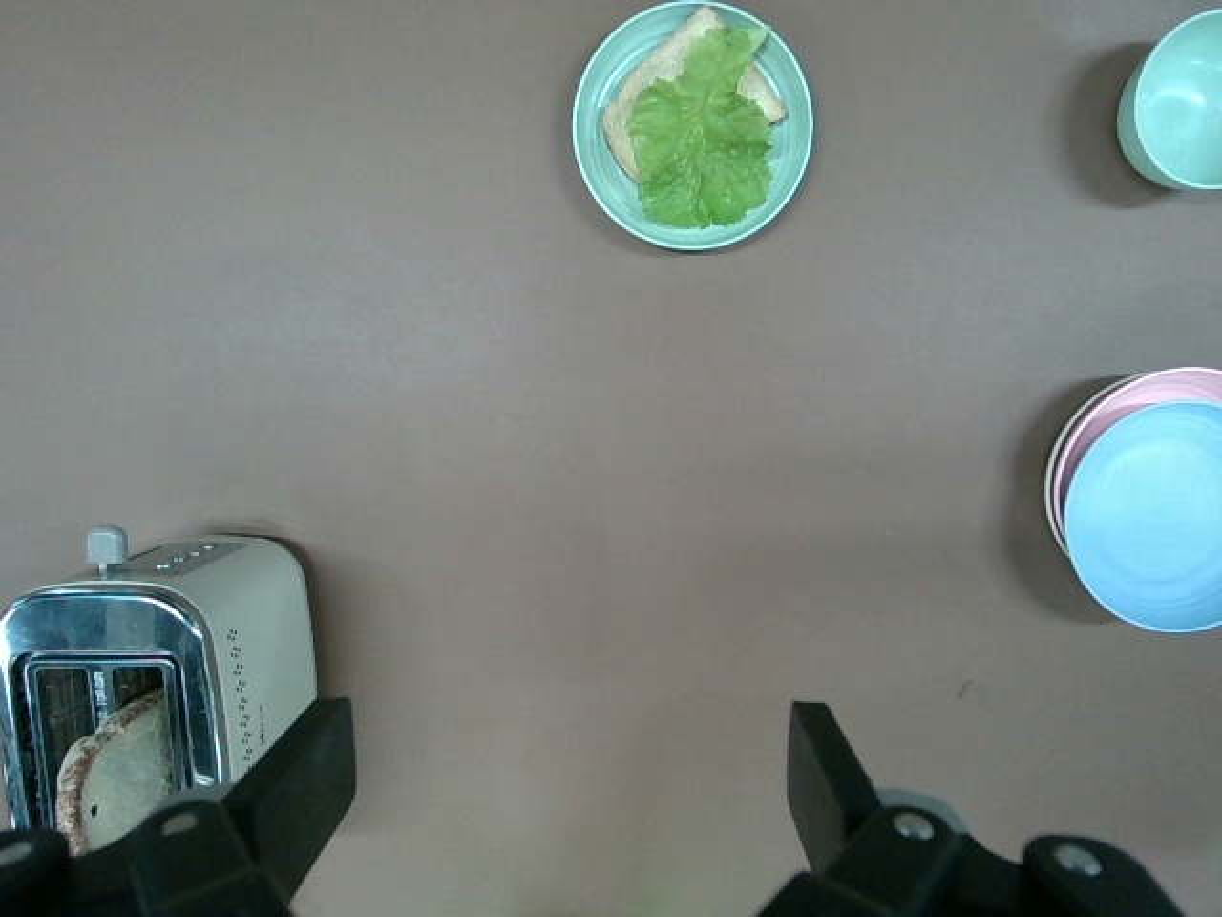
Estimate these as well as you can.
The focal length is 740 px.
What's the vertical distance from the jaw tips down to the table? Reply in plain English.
The fingertips are 49.9 centimetres off the table.
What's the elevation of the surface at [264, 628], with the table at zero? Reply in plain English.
The surface at [264, 628] is 9.2 centimetres above the table.
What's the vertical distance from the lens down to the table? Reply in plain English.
The lens's height over the table is 65.5 centimetres.
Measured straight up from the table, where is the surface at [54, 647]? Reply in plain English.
Relative to the table, the height of the surface at [54, 647] is 16.7 centimetres.
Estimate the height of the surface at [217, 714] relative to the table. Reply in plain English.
The surface at [217, 714] is 16.7 centimetres above the table.
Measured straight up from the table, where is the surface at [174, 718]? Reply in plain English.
The surface at [174, 718] is 16.8 centimetres above the table.
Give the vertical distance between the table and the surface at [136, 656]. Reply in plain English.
Measured up from the table, the surface at [136, 656] is at 16.8 centimetres.
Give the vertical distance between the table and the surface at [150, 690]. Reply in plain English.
The surface at [150, 690] is 14.8 centimetres above the table.
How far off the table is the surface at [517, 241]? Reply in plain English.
The surface at [517, 241] is 0.0 centimetres above the table.
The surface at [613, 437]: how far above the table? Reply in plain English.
Relative to the table, the height of the surface at [613, 437] is 0.0 centimetres.
